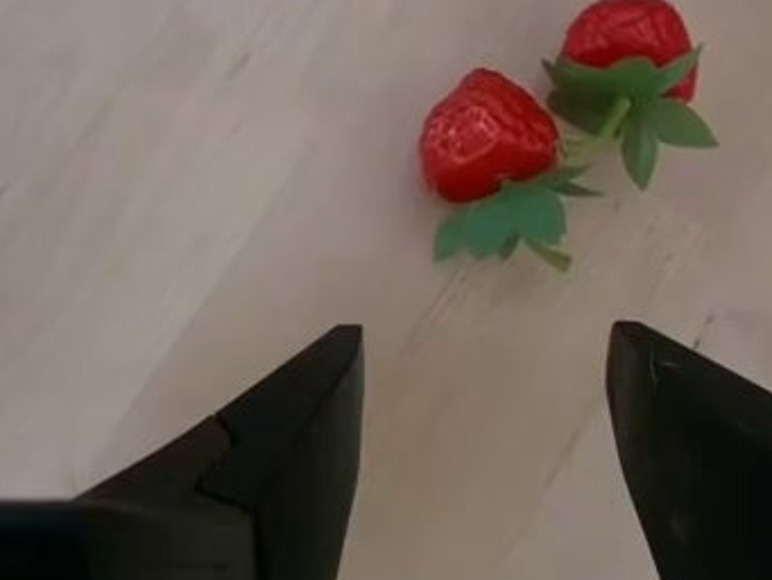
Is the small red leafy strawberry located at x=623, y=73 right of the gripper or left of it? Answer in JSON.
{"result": "right"}
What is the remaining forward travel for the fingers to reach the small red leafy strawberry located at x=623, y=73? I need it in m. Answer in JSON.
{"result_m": 0.060}
